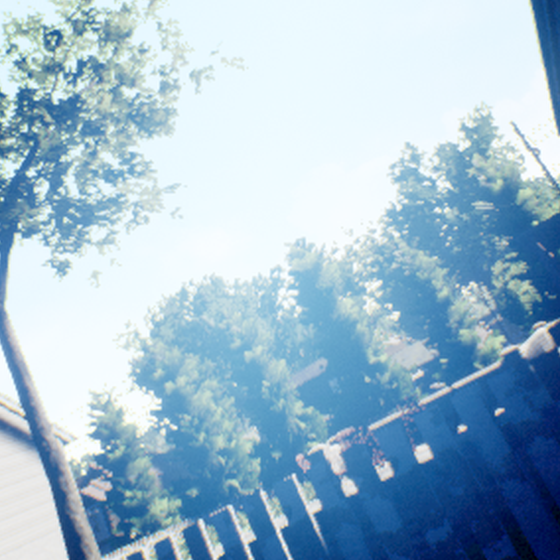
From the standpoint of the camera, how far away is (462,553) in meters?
2.97

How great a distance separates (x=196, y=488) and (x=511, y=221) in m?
22.1

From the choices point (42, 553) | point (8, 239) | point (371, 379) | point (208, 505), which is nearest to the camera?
point (8, 239)

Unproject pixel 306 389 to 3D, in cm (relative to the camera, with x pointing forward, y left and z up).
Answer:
(6544, -265, -1039)

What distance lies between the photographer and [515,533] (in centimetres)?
562

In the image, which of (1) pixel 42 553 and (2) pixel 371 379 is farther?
(2) pixel 371 379

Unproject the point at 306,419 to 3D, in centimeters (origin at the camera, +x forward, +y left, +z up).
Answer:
(3570, -143, -722)

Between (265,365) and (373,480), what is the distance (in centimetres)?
3385

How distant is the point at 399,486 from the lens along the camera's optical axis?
10.3 ft

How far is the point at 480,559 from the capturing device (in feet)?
17.9

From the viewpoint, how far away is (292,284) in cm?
3550

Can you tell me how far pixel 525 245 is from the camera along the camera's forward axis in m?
17.6

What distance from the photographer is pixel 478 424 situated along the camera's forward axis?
294 centimetres

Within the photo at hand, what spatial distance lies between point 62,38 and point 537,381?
17.9 m

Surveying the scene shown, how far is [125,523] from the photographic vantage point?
40999mm

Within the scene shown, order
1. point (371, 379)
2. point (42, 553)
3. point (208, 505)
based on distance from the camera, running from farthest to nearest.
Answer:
point (208, 505) → point (371, 379) → point (42, 553)

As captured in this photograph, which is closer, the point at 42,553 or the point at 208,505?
the point at 42,553

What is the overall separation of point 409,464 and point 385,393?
30528mm

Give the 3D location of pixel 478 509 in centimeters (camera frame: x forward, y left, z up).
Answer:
(294, -87, -98)

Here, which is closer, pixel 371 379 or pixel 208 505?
pixel 371 379

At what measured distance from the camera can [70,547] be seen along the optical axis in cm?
1685

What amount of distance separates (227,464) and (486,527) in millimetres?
36104

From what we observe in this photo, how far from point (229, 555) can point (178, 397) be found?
35.8m
